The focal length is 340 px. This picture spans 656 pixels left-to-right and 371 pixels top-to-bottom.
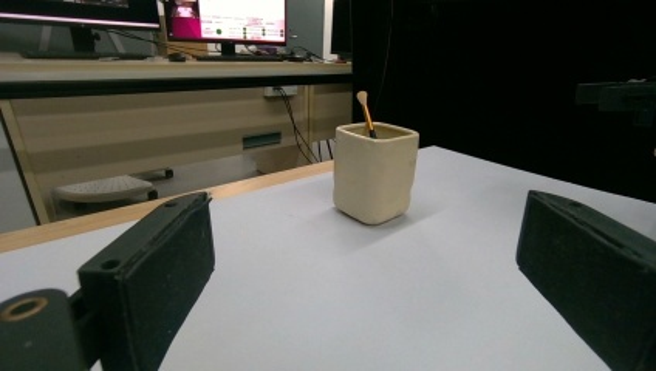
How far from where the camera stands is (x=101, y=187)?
1695 mm

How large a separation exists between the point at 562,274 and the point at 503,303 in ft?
0.796

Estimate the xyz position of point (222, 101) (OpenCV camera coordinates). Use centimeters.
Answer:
(-47.1, -37.3, 148.0)

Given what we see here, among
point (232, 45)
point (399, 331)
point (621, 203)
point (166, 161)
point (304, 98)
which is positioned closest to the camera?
point (399, 331)

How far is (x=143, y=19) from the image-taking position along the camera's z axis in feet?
4.965

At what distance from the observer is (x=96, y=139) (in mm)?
1240

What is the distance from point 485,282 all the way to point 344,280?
13.2cm

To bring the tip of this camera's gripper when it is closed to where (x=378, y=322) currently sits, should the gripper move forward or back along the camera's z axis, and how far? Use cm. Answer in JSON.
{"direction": "forward", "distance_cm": 15.0}

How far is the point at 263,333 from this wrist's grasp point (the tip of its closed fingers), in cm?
18.1

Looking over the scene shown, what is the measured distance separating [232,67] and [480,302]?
1.420 m

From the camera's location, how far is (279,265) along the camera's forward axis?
33.0 cm

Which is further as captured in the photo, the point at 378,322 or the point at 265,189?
the point at 265,189

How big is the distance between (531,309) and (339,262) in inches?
6.78

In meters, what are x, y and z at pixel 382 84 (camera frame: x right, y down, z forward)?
(0.244, -0.457, 1.511)

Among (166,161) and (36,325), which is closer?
(36,325)

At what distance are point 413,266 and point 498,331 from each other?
0.095 metres

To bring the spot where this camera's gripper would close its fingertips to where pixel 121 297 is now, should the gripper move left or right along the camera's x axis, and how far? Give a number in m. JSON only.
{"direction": "left", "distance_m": 0.045}

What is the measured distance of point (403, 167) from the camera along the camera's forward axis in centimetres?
39.3

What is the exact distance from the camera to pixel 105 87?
0.941m

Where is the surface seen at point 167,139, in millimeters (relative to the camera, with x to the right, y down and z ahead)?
(-671, -191, 1397)

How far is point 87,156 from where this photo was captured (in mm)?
1242

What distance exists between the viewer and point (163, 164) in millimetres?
1422

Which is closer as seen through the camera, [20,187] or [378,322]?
[378,322]

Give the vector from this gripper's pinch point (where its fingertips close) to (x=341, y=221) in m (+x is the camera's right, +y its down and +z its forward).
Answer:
(0.006, 0.037, 0.304)

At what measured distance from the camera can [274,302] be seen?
281 mm

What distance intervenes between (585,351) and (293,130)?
160.2cm

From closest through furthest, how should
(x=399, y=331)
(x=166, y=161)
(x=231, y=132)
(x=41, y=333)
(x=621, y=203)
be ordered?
(x=41, y=333) < (x=399, y=331) < (x=621, y=203) < (x=166, y=161) < (x=231, y=132)
